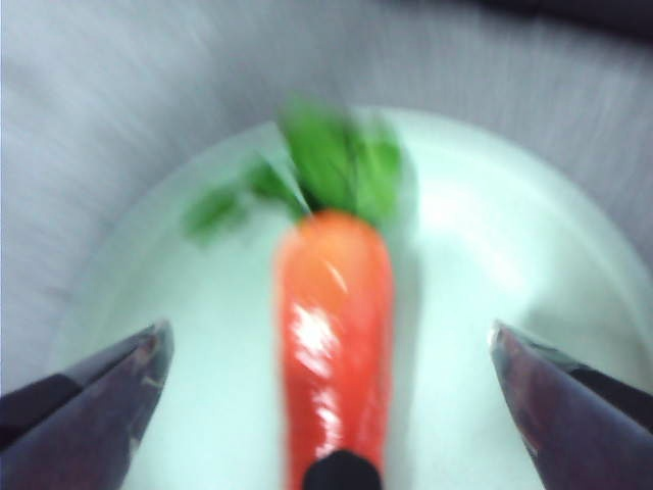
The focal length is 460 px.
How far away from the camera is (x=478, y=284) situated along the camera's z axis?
16.9 centimetres

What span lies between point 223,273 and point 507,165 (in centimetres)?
12.4

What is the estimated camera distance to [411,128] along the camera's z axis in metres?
0.201

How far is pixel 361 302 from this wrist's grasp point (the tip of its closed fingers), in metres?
0.019

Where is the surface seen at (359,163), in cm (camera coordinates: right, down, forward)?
(0.9, -2.8, 16.3)

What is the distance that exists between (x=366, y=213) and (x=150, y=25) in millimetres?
191

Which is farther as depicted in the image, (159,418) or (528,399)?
(159,418)

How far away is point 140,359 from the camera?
110 mm

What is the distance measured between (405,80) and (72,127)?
177 millimetres

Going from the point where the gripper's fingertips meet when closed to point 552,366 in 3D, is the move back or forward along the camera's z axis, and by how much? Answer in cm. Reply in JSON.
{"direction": "back", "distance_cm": 2.9}

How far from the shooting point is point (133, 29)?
266 millimetres

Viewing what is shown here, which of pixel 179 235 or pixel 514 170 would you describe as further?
pixel 179 235

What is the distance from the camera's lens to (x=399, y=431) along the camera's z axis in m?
0.158

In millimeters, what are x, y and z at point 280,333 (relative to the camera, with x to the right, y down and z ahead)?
(-18, 30, 153)

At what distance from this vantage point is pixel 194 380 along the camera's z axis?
181mm

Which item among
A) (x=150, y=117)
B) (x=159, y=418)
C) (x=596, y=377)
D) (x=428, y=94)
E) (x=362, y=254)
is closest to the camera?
(x=596, y=377)

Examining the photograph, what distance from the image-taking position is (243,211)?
20.3 centimetres

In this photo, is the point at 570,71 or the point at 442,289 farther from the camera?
the point at 570,71

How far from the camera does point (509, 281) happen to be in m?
0.166

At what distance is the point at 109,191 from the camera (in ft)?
0.742

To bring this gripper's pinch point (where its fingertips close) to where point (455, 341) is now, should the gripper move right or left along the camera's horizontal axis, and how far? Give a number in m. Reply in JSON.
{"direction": "right", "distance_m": 0.043}

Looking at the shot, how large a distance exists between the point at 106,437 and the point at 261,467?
7.9 centimetres

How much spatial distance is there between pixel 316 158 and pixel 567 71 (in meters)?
0.114

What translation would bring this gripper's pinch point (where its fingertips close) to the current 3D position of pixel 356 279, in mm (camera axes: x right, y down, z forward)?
(7, -14, 17)

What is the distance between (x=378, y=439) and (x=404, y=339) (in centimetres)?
3.8

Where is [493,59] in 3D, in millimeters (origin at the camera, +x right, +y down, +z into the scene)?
(70, -81, 203)

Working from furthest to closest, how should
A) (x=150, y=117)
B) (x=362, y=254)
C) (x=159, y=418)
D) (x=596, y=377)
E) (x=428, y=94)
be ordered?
(x=150, y=117) → (x=428, y=94) → (x=159, y=418) → (x=362, y=254) → (x=596, y=377)
